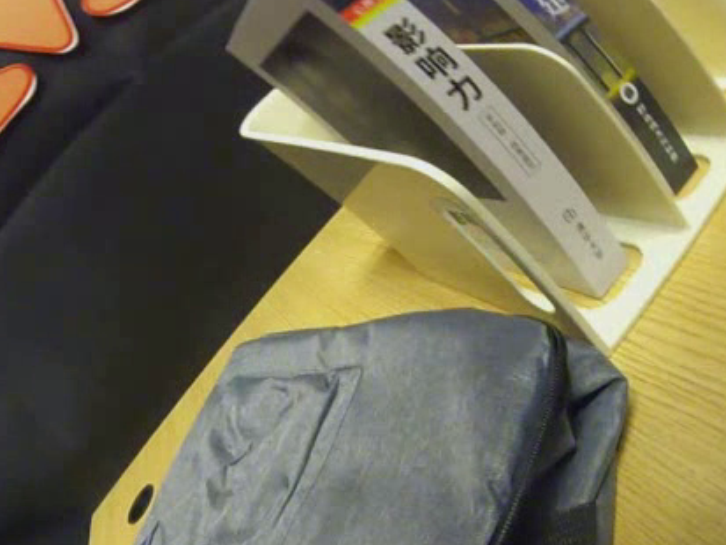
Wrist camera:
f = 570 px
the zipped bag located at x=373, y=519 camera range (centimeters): 23.8
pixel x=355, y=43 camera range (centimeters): 23.6
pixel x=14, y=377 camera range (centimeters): 58.6
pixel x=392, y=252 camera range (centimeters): 54.4
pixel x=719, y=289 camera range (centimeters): 24.1
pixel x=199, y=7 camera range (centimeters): 58.3
